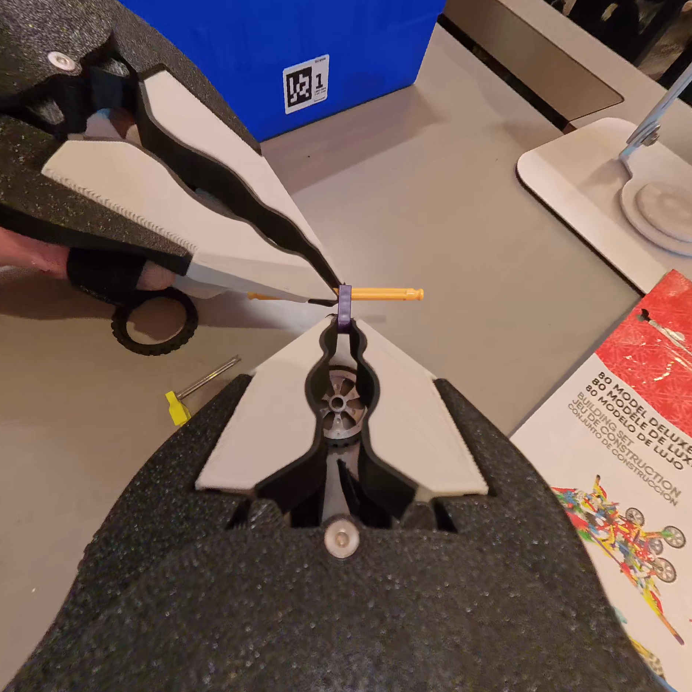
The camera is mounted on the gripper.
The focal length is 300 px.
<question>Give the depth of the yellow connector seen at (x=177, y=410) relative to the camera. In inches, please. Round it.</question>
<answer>It's 6 in away.</answer>
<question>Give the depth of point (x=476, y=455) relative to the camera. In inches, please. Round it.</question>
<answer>It's 3 in away.</answer>
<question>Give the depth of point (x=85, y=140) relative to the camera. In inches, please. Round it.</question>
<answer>It's 3 in away.</answer>
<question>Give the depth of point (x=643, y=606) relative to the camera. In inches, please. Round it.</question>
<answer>It's 6 in away.</answer>
